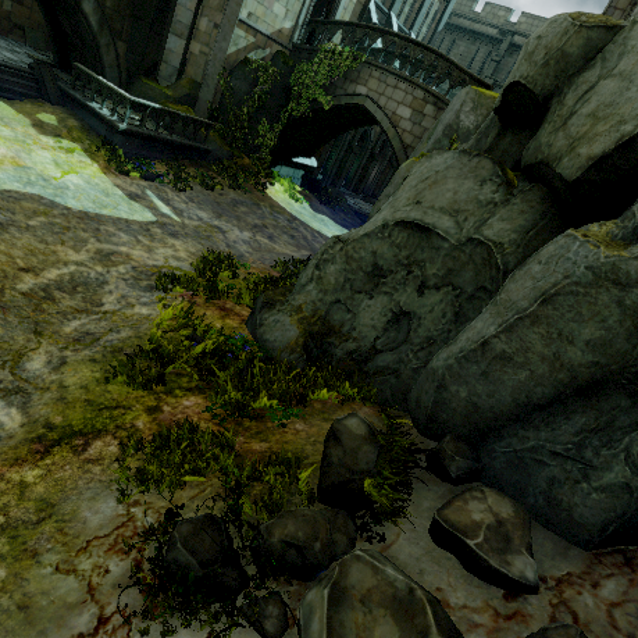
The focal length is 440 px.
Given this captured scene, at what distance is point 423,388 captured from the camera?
5.09 meters

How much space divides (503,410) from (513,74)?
17.1 ft

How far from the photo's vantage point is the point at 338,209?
26.6 m

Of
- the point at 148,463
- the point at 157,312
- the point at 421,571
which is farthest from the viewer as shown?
the point at 157,312

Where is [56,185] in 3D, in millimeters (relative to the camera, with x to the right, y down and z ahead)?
(-6765, -3435, 11082)

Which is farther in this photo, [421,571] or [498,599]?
[421,571]

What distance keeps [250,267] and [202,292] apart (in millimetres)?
3349

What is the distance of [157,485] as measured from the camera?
171 inches

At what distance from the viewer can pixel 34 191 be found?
33.8 ft

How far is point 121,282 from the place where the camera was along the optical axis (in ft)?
28.9

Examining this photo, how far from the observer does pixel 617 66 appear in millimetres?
5393

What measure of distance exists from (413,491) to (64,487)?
3.54 meters

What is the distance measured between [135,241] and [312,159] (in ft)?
51.6

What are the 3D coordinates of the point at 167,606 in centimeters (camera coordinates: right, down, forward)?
(-109, 206, 317)

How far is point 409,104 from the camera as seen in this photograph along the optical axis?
17210 mm

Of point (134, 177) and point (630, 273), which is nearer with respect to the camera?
point (630, 273)

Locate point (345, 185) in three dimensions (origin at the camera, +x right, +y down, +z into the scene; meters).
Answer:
(1.92, -10.06, 33.38)

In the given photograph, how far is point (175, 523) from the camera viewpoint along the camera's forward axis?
3.68m

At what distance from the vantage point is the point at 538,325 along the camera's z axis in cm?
419

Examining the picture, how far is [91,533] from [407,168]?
40.2ft

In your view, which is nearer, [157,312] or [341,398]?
[341,398]

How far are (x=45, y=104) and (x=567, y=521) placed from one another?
18.8 meters

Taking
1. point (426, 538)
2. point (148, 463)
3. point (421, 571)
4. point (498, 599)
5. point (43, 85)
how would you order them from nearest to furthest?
point (498, 599)
point (421, 571)
point (426, 538)
point (148, 463)
point (43, 85)
